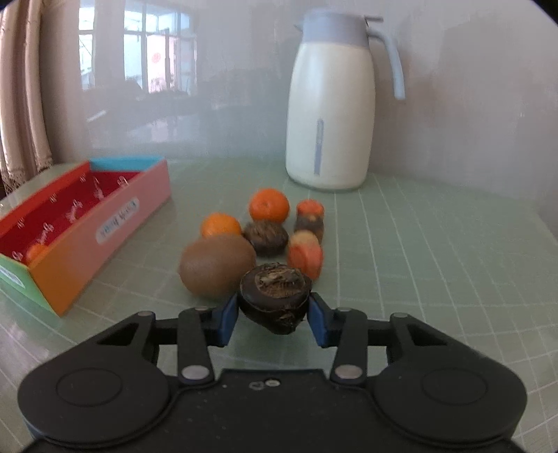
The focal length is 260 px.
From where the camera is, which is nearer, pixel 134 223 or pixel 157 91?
pixel 134 223

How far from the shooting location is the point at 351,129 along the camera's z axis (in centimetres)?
30.9

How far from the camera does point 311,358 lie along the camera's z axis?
0.155 meters

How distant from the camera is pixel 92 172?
34.2 centimetres

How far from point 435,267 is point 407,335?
19.7 cm

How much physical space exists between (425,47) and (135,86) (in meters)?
0.580

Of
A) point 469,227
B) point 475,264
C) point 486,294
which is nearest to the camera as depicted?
point 486,294

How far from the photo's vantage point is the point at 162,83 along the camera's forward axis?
0.432 meters

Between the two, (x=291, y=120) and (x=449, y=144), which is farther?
(x=449, y=144)

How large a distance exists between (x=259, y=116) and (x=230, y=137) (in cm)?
7.3

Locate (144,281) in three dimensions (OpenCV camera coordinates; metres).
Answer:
(-0.113, 0.039, 0.209)

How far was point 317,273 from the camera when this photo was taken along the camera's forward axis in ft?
0.661

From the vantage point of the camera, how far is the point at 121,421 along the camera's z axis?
3.6 cm

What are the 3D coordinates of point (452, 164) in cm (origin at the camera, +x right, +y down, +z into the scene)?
(34.5, -14.1, 40.0)

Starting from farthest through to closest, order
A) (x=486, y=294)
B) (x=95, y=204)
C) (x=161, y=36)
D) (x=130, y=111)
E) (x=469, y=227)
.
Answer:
(x=130, y=111) → (x=161, y=36) → (x=95, y=204) → (x=469, y=227) → (x=486, y=294)

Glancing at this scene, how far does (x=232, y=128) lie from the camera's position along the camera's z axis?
1.522ft

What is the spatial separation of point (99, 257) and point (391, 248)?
0.294 m

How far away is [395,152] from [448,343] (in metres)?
0.439

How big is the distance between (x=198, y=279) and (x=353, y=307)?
0.118 m

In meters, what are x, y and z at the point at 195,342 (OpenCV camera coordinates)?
(-0.023, 0.031, 0.072)

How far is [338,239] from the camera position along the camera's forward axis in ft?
0.870

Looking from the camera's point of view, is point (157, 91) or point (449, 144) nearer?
point (449, 144)

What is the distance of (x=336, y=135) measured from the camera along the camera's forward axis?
313 mm
